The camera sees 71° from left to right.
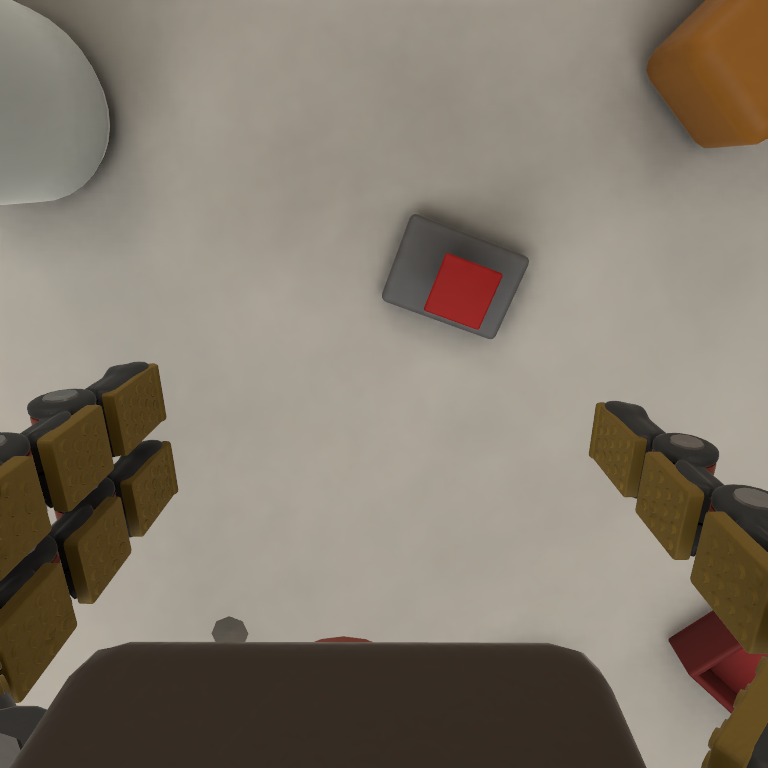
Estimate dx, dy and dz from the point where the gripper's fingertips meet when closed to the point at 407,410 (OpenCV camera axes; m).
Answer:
(0.014, 0.000, 0.119)

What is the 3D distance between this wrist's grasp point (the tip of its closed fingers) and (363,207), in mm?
126

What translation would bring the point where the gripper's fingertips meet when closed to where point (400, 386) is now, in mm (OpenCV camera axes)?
(10, -12, 114)

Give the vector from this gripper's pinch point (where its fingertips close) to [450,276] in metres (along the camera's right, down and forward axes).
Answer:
(0.029, -0.059, 0.054)

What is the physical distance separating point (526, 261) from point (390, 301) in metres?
0.066

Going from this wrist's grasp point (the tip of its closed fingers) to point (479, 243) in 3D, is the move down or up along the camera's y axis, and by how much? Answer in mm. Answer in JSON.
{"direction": "up", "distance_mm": 79}

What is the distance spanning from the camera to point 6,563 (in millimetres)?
99

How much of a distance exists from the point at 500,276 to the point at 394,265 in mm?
53

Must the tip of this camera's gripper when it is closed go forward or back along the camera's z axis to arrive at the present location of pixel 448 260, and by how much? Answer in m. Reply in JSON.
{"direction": "forward", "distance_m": 0.052}

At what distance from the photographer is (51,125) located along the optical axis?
0.192 metres

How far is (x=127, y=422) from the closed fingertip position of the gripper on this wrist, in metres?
0.072

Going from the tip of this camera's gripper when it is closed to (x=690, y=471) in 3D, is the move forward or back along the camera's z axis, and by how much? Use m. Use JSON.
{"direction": "back", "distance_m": 0.045}

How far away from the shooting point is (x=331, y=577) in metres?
0.329

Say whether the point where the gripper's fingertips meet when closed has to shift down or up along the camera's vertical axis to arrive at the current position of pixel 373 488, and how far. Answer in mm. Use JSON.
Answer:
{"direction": "down", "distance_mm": 46}

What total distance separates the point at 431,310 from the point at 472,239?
0.044 m

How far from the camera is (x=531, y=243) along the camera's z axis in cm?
25.5

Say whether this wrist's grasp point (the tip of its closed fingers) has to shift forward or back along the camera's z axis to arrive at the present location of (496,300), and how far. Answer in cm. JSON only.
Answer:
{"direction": "forward", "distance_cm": 8.7}

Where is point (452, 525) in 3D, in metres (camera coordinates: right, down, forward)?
(0.040, 0.083, 0.314)

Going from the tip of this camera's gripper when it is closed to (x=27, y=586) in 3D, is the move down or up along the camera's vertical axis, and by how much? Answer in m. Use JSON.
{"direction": "down", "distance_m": 0.027}

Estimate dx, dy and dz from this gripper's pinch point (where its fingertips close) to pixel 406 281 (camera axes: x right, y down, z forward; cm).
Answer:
(1.2, -6.2, 8.4)
